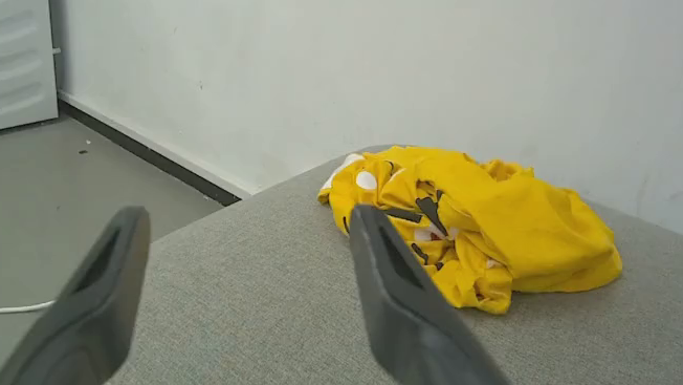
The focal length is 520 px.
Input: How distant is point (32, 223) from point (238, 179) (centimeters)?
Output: 45.1 centimeters
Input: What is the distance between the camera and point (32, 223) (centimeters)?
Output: 104.5 centimeters
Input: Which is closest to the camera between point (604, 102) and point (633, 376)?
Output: Point (633, 376)
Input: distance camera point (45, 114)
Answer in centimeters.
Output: 141.5 centimeters
